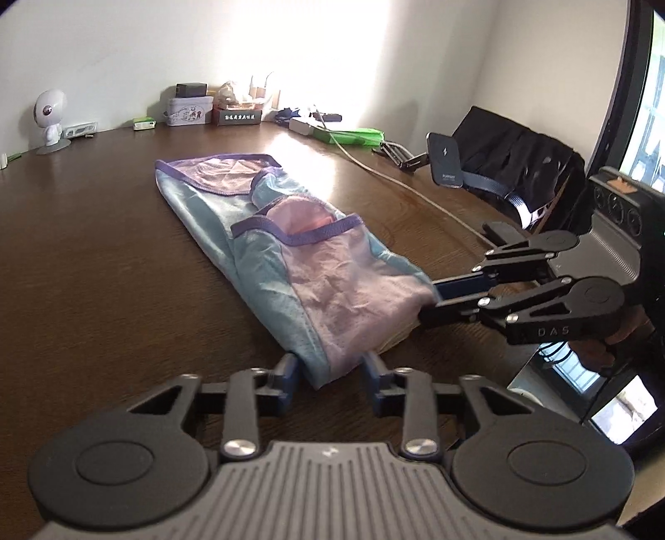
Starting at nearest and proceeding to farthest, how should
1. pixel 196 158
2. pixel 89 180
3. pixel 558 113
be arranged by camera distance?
pixel 89 180 → pixel 196 158 → pixel 558 113

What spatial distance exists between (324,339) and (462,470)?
0.119m

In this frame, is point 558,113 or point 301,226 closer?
point 301,226

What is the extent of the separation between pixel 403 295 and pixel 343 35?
0.873 metres

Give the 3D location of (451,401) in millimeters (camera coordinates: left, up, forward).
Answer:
(-36, -37, 85)

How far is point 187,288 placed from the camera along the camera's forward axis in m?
0.206

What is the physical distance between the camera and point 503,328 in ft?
0.548

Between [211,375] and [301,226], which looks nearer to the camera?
[211,375]

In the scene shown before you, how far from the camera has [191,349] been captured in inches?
6.61

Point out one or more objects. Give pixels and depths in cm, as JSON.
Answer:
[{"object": "black bag", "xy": [511, 158], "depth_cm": 76.9}, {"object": "green folder", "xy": [353, 136], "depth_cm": 61.5}]

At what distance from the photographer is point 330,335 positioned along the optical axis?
6.59 inches

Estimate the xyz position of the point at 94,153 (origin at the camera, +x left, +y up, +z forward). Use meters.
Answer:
(0.420, 0.225, 0.390)

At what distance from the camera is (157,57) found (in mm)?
485

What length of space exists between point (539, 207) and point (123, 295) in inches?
35.83

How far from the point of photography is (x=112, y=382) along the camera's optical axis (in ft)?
0.446

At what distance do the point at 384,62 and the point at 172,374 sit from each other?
1042 millimetres

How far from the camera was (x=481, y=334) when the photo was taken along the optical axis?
9.17 inches

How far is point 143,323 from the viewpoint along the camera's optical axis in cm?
17.3
